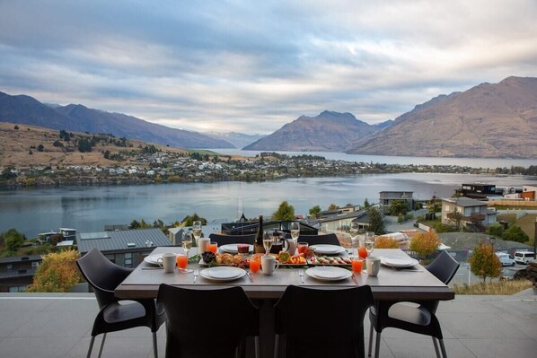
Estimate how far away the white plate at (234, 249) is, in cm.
293.0
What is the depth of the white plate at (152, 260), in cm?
256.4
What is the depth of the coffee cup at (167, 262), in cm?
234.0
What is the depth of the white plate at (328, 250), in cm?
289.0
